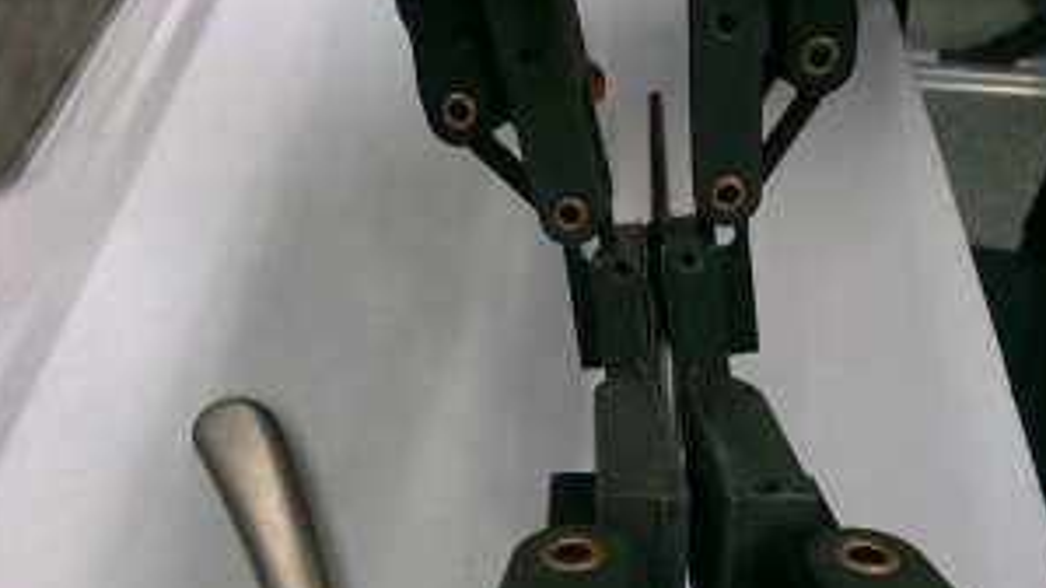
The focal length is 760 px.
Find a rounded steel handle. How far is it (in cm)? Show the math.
Pixel: (274, 526)
Endpoints: (242, 541), (310, 513)
Apparent span = sqrt((310 - 242)**2 + (541 - 513)**2) = 74 px
Real span ~ 1.5 cm
Depth = focal length * real span / apparent span = 760 * 1.5 / 74 = 15.4 cm
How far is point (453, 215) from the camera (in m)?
0.21
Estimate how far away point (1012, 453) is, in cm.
18.2
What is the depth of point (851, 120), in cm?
23.6
